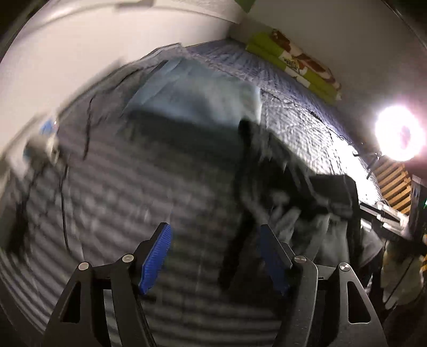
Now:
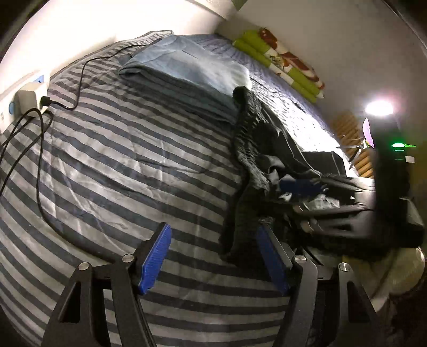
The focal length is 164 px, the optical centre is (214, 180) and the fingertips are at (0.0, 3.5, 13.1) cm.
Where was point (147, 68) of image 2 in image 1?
[147, 111]
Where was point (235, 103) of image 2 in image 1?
[241, 138]
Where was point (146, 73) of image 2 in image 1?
[148, 113]
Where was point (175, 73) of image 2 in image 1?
[178, 109]
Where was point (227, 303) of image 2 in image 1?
[224, 325]
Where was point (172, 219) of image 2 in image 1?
[178, 259]
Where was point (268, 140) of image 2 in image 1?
[273, 175]
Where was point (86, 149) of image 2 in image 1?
[102, 202]
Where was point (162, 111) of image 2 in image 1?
[169, 152]
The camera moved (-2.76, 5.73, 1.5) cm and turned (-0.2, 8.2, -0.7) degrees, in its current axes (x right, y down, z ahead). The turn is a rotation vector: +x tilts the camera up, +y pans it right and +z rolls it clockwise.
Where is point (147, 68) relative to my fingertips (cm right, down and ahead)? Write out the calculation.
Match in image 1: (147, 111)
Lens distortion: too large to triangulate
Estimated depth ≈ 19.2 cm
Right of the camera ≈ -10.2 cm
Down from the camera ≈ -17.2 cm
Offset = (right, down, depth) - fingertips = (-10.2, -17.2, 19.2) - (0.0, 3.5, 13.1) = (-10.2, -20.7, 6.1) cm
Is that point where the fingertips would close? no
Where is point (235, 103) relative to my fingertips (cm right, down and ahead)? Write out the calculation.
Match in image 1: (241, 138)
Lens distortion: too large to triangulate
Estimated depth ≈ 25.0 cm
Right of the camera ≈ 3.5 cm
Down from the camera ≈ -12.8 cm
Offset = (right, down, depth) - fingertips = (3.5, -12.8, 25.0) - (0.0, 3.5, 13.1) = (3.5, -16.3, 11.9) cm
Is that point where the fingertips would close? no
